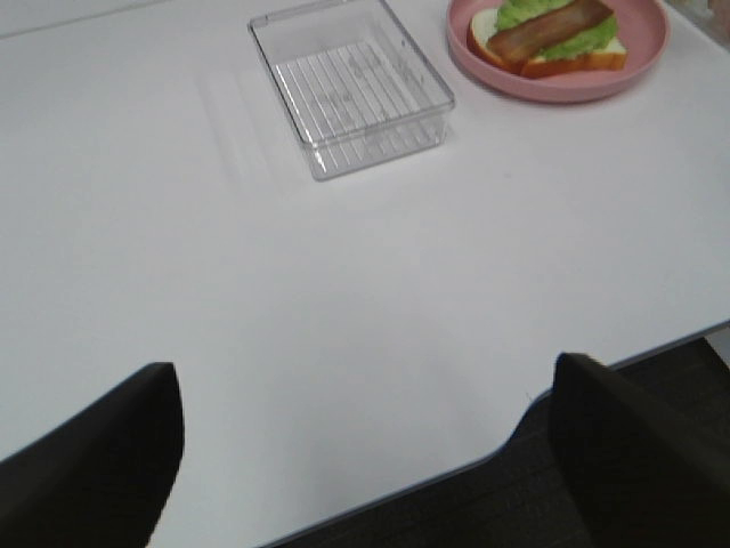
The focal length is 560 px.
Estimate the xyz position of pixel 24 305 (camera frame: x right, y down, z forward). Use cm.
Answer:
(-25.1, 4.2, 42.2)

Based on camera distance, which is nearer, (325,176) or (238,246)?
(238,246)

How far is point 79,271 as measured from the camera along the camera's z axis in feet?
1.436

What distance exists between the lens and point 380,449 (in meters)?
0.347

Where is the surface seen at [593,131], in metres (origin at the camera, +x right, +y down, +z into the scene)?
(0.203, -0.103, 0.499)

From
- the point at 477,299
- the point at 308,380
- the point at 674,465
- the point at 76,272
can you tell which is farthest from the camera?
the point at 76,272

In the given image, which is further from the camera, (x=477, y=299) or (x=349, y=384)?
(x=477, y=299)

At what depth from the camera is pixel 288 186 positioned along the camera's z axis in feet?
1.573

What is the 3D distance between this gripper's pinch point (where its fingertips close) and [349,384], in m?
0.258

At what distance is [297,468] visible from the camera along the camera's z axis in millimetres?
342

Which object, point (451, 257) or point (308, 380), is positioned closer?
point (308, 380)

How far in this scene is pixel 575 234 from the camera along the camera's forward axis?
43.6 centimetres

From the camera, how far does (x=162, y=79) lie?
1.877 feet

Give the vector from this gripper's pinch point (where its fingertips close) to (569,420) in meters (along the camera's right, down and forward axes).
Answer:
(0.041, 0.002, -0.010)

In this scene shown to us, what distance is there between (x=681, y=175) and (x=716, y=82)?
0.134 m

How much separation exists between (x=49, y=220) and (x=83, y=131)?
0.348 ft

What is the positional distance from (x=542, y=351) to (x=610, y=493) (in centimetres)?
29.5

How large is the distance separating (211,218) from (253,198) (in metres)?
0.039

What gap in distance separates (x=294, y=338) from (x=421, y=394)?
9.6 cm

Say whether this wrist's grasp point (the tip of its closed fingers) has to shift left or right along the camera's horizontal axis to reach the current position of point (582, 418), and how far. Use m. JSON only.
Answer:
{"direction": "right", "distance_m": 0.041}

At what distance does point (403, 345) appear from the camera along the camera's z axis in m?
0.387

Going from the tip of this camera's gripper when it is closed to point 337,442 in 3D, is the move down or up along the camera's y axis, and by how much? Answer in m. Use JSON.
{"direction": "down", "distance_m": 0.088}

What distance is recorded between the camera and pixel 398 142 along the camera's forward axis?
47.6 cm

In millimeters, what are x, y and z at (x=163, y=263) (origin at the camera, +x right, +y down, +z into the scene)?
(-155, 11, 438)

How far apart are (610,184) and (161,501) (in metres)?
0.441

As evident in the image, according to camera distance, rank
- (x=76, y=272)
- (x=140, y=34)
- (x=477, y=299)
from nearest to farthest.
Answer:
(x=477, y=299) < (x=76, y=272) < (x=140, y=34)

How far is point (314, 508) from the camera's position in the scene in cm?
32.9
